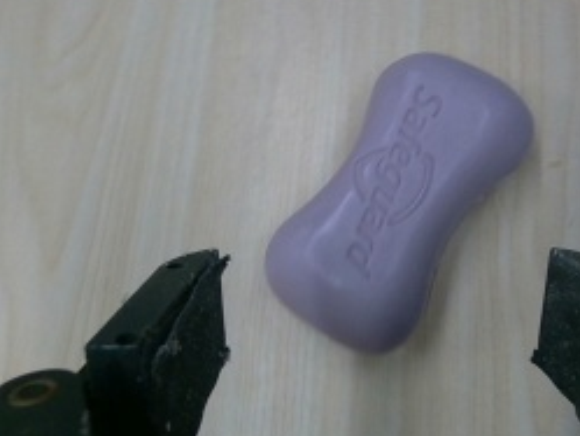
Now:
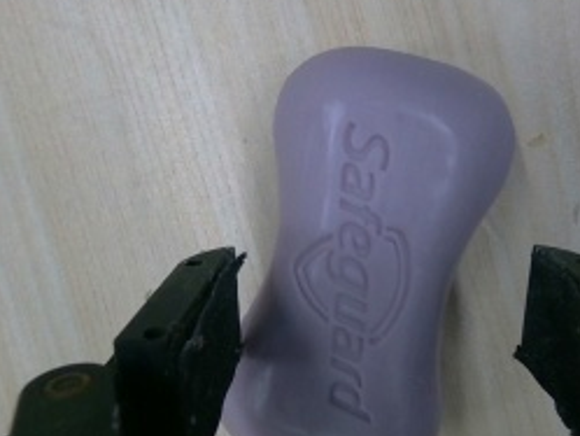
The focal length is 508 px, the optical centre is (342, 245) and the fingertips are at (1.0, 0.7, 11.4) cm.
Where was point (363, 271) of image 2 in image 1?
[398, 176]
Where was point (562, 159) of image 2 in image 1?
[570, 181]
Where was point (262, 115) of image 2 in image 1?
[367, 93]
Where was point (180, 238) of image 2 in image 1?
[282, 157]
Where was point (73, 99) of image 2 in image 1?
[252, 54]
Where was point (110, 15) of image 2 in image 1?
[295, 13]
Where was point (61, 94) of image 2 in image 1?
[246, 49]
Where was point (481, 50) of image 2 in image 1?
[530, 93]
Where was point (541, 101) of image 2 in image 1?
[565, 135]
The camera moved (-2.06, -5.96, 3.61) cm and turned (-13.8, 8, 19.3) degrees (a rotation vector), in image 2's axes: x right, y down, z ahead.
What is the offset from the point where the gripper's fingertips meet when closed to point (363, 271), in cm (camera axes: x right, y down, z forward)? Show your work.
Same point in image 1: (398, 176)
Lens distortion: small
Without the rotation = (398, 176) rotated by (13.8, -8, -19.3) degrees = (280, 43)
Parallax in y = 43 − 271 = -228 px
Pixels from centre = 43 − 245 = -202 px
Depth = (focal length × move down − pixels from centre × move ahead) / parallax = (508 × (-5.96) − (-202) × 3.61) / (-228) = (-3027.68 − (-729.22)) / (-228) = -2298.46 / (-228) = 10.1 cm
Right of the camera = (x − centre x) × depth / focal length = (363 − 342) × 10.1 / 508 = 0.4 cm
Down from the camera = (y − centre y) × depth / focal length = (271 − 245) × 10.1 / 508 = 0.5 cm
From the fingertips = (right, down, depth) − fingertips = (0.4, 0.5, 10.1) − (1.0, 0.7, 11.4) = (-0.6, -0.2, -1.3) cm
If I closed now, would that point be between the fingertips? yes
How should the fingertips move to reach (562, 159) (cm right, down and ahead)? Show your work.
Same point in image 1: (570, 181)
Lens distortion: small
Without the rotation = (570, 181) rotated by (13.8, -8, -19.3) degrees = (449, -5)
Parallax in y = -5 − 159 = -164 px
Pixels from centre = -5 − 245 = -250 px
Depth = (focal length × move down − pixels from centre × move ahead) / parallax = (508 × (-5.96) − (-250) × 3.61) / (-164) = (-3027.68 − (-902.5)) / (-164) = -2125.18 / (-164) = 13.0 cm
Right of the camera = (x − centre x) × depth / focal length = (562 − 342) × 13.0 / 508 = 5.6 cm
Down from the camera = (y − centre y) × depth / focal length = (159 − 245) × 13.0 / 508 = -2.2 cm
From the fingertips = (right, down, depth) − fingertips = (5.6, -2.2, 13.0) − (1.0, 0.7, 11.4) = (4.6, -2.9, 1.6) cm
If I closed now, would that point be between the fingertips? no
